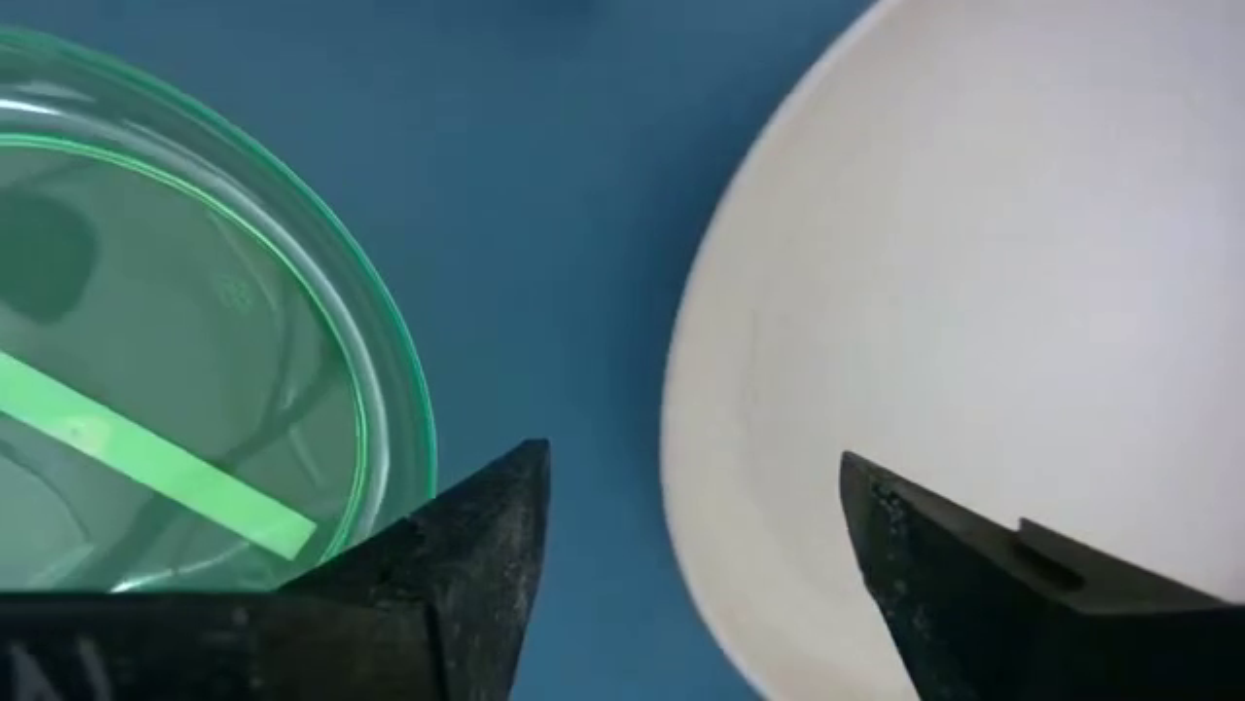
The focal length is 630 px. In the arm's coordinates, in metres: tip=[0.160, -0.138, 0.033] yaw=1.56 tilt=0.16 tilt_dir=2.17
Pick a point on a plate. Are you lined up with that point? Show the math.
Plate: pixel (961, 314)
Where the gripper would land: (641, 379)
Offset right in the picture ≈ 0.078 m
Offset up in the picture ≈ 0.016 m
Picture right, in the arm's axes = (cos(yaw), sin(yaw)) = (cos(1.56), sin(1.56)) = (0.011, 1.000)
Picture up, in the arm's axes = (-sin(yaw), cos(yaw)) = (-1.000, 0.011)
Move = offset right * picture right + offset up * picture up = 0.078 * (0.011, 1.000) + 0.016 * (-1.000, 0.011) = (-0.015, 0.078) m
Target = tip + move = (0.160, -0.138) + (-0.015, 0.078) = (0.145, -0.060) m
Distance to move = sqrt((-0.015)^2 + 0.078^2) = 0.079 m
Lined up (within 0.02 m)? 0.079 >= 0.02, so no
